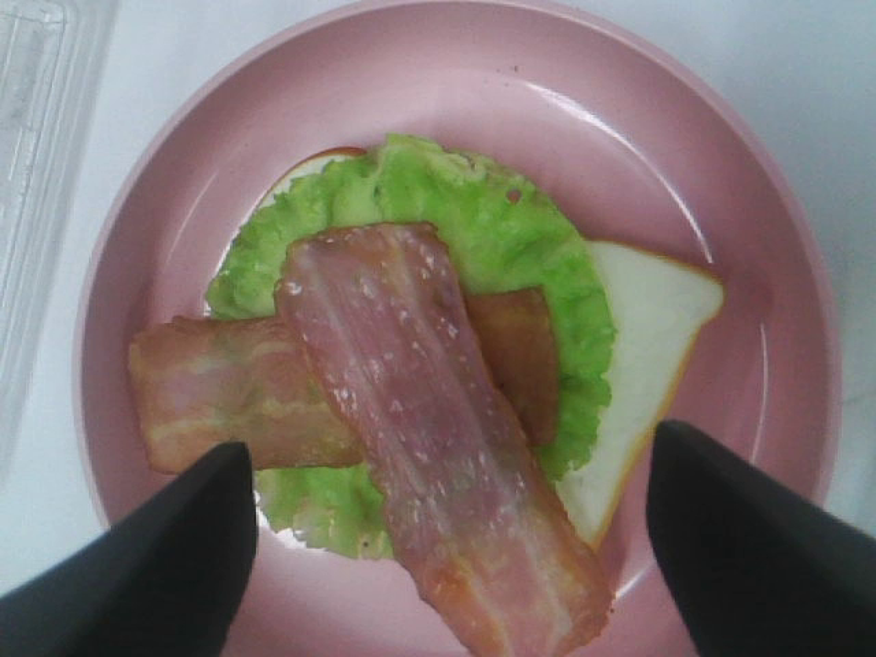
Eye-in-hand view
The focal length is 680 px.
<question>would 20cm of forward travel leave the gripper short of the lettuce leaf at (466, 205)
(Y/N)</question>
<answer>N</answer>
<question>Compute the lateral displacement of the lettuce leaf at (466, 205) from the center of the fingertips.</question>
<answer>Looks like 0.9cm right.</answer>
<question>How far is the fingertip position from the plate at (772, 342)?</question>
<answer>That's about 10.8cm.</answer>
<question>Is the bread slice at (657, 315) positioned less than 20cm from the arm's fingertips? (Y/N)</question>
<answer>Y</answer>
<question>Vertical offset of the lettuce leaf at (466, 205) w.r.t. gripper axis, end-effector frame.</question>
<answer>Estimate: 3.2cm up.</answer>
